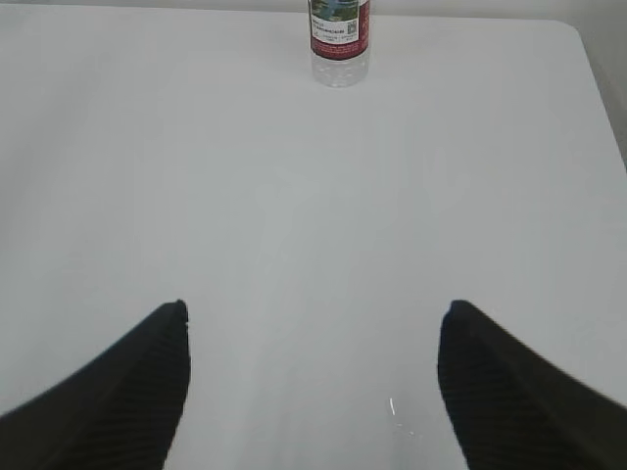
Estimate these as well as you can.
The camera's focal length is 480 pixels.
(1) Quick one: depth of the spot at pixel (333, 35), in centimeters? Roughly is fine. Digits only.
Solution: 48
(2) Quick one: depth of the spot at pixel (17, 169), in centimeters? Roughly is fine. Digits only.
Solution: 47
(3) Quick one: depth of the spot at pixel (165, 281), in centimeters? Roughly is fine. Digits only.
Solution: 39
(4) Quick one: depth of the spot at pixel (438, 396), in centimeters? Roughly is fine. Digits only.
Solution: 32
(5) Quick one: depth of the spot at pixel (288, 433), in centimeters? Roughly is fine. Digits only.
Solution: 31
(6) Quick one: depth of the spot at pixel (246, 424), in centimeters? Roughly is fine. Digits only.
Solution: 32
